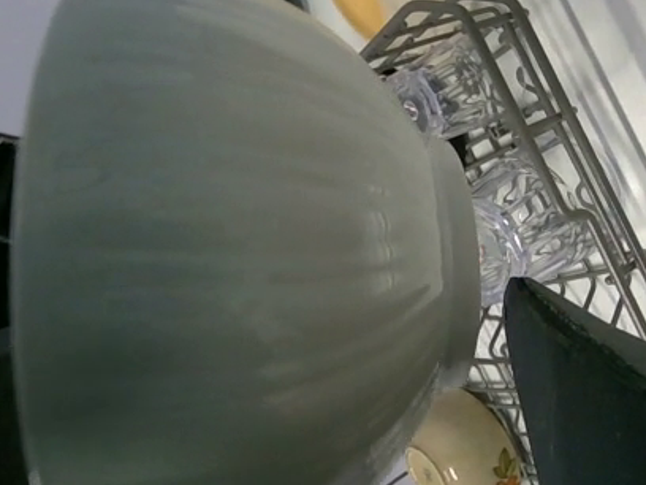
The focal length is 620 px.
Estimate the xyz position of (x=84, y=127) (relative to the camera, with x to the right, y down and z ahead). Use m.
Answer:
(-0.029, -0.014, 0.075)

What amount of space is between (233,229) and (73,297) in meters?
0.020

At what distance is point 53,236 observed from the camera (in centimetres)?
7.2

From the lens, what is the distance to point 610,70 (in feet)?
1.096

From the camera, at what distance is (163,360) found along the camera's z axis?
2.91 inches

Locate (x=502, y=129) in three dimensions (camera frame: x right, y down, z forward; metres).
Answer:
(0.121, -0.076, 0.408)

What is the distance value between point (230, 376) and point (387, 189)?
3.7cm

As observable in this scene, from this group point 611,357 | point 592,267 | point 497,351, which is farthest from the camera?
point 497,351

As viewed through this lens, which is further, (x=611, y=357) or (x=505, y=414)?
(x=505, y=414)

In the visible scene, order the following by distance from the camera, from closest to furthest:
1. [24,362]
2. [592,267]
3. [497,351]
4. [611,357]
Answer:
1. [24,362]
2. [611,357]
3. [592,267]
4. [497,351]

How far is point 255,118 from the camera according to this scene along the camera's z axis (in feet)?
0.277

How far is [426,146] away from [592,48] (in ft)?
0.907

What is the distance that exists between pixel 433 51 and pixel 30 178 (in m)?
0.335

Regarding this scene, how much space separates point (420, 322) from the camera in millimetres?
98

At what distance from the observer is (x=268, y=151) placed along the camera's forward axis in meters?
0.084

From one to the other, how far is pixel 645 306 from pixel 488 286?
116mm

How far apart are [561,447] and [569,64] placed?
30.2 cm

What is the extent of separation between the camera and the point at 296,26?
101 millimetres

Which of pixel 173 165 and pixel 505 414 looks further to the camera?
pixel 505 414

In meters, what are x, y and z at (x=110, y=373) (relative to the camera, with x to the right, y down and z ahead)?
(-0.024, 0.015, 0.072)

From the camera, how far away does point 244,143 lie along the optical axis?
82 mm

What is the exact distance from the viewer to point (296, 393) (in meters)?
0.082
